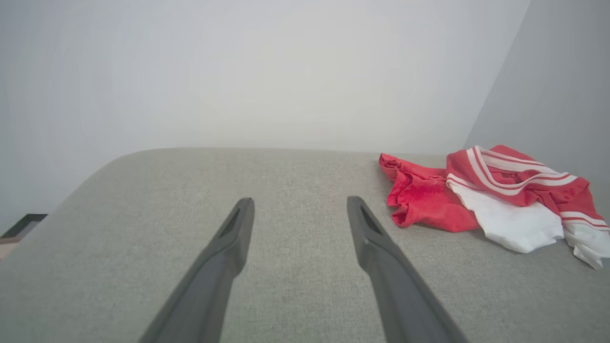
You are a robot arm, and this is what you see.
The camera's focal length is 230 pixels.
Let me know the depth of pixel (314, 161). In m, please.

approx. 0.411 m

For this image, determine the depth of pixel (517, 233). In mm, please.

approx. 259 mm

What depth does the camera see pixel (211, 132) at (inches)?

approx. 24.0 in

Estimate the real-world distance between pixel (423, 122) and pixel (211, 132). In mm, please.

approx. 575 mm

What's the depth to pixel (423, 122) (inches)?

approx. 25.8 in

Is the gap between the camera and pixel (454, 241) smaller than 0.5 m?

yes

